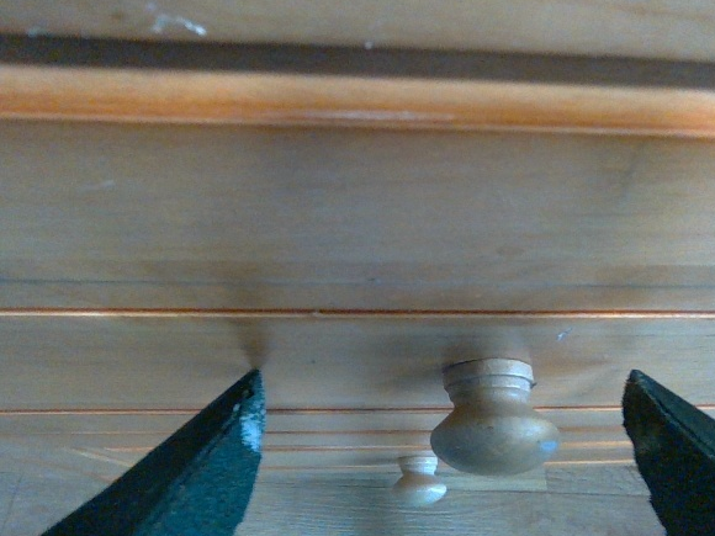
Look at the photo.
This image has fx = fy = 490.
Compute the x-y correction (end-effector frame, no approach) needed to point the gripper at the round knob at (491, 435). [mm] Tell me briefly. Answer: Shift 10mm right and 1mm down.
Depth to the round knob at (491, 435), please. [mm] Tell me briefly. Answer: It's about 90mm away.
